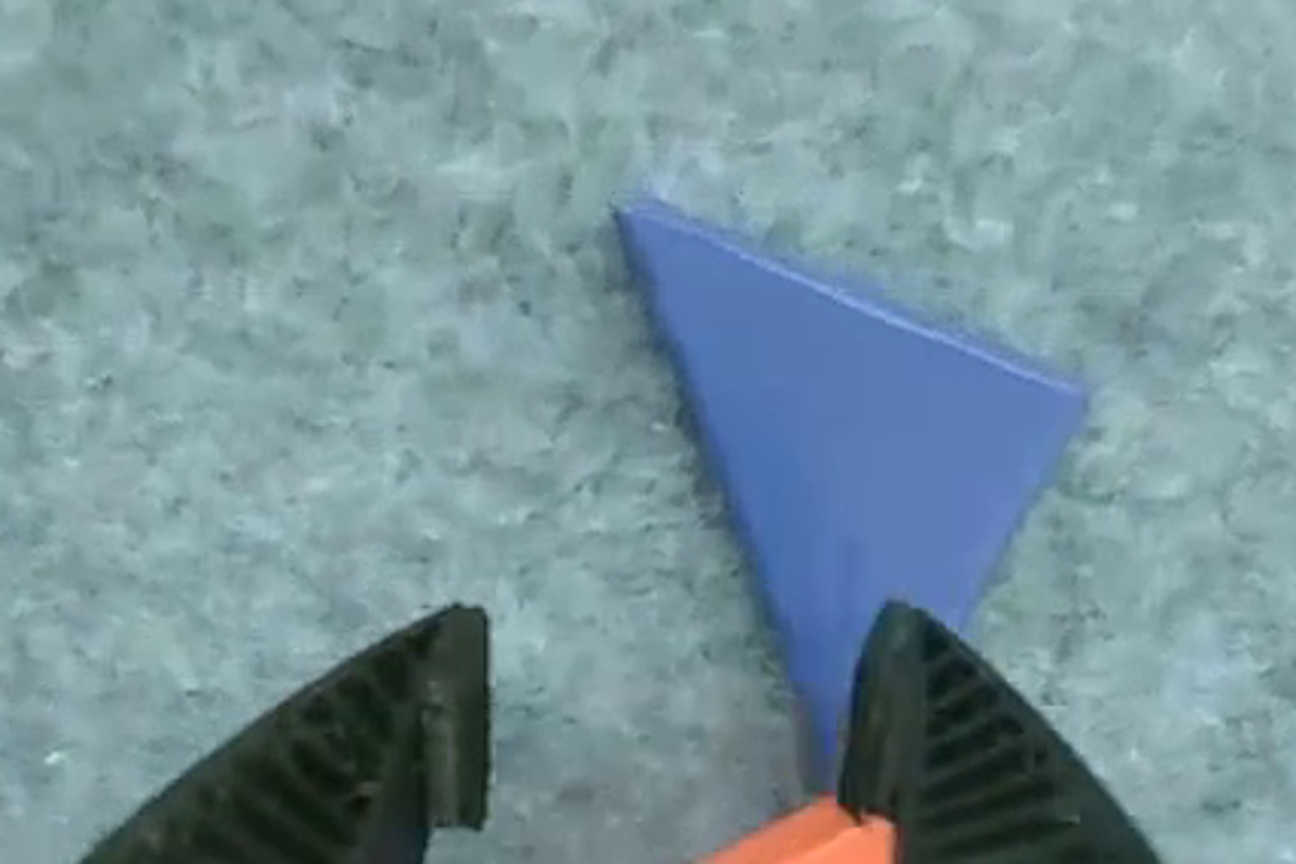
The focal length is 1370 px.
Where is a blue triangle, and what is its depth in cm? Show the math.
Location: (880, 442)
Edges: (724, 493), (1053, 373)
Size in the image = sqrt((1053 - 724)^2 + (493 - 373)^2) = 350 px
Real size: about 3.1 cm
Depth = focal length * real size / size in the image = 1370 * 3.1 / 350 = 12.1 cm
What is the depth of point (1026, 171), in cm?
12.7
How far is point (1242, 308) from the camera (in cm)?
13.0
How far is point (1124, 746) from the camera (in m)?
0.14
